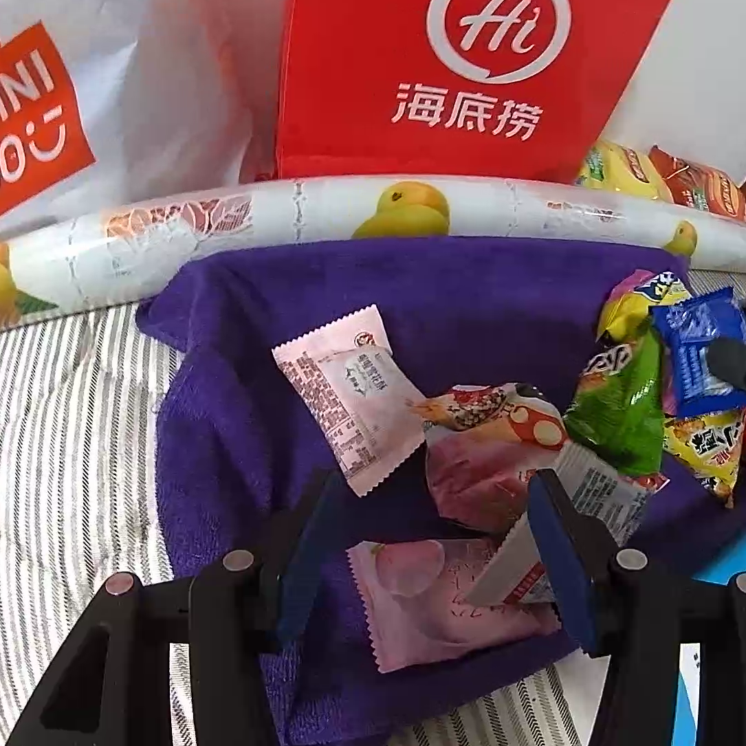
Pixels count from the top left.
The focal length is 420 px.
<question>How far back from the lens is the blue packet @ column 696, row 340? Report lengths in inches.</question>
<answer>about 6.5 in</answer>
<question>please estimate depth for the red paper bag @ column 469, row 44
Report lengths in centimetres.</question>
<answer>about 18.1 cm</answer>
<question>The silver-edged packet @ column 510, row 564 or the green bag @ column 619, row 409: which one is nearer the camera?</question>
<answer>the silver-edged packet</answer>
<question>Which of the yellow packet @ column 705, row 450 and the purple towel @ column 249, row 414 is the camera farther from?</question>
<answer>the yellow packet</answer>
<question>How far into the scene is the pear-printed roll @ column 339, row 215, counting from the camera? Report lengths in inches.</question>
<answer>about 7.8 in</answer>
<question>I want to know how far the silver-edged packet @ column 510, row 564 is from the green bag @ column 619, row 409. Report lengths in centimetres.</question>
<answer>about 9.6 cm</answer>
